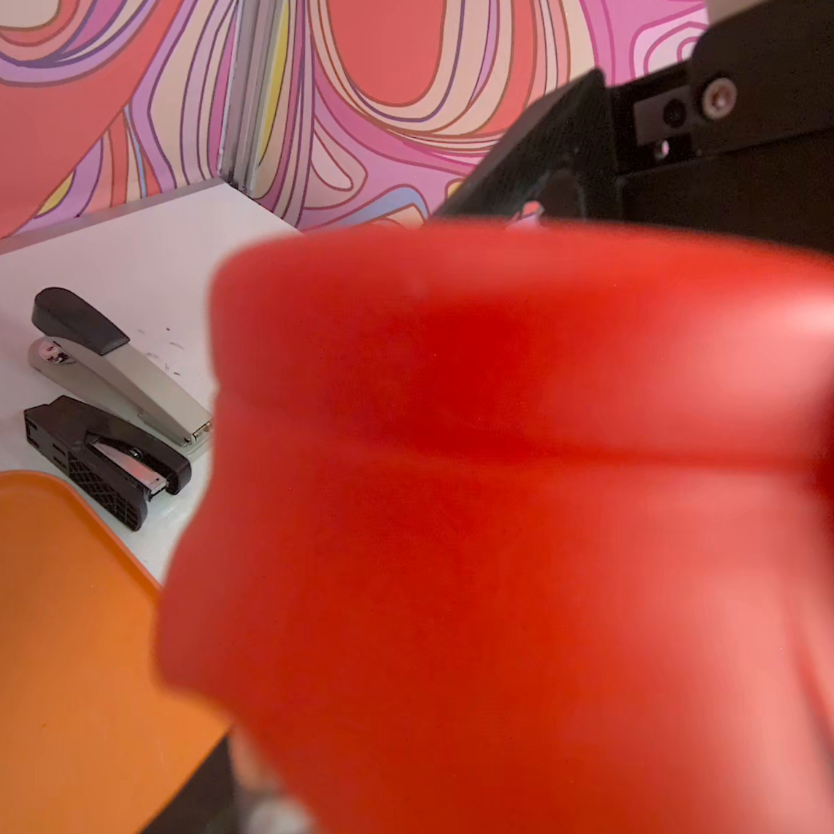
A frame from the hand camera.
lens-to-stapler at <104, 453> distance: 34.3 cm.
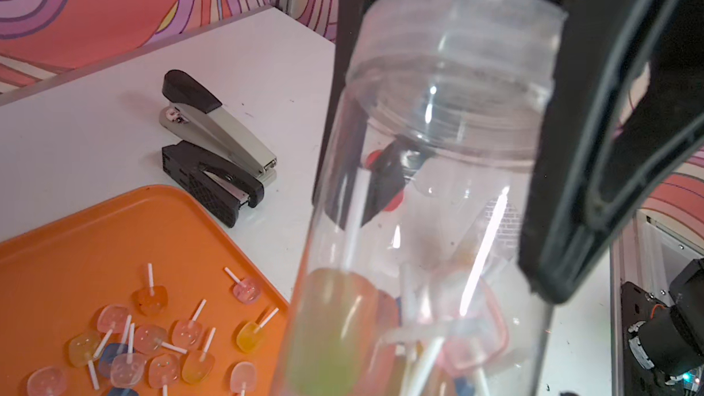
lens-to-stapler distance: 41.4 cm.
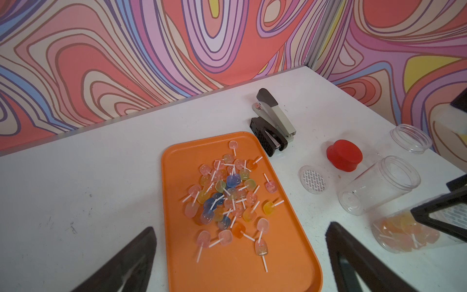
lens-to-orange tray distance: 24.8 cm.
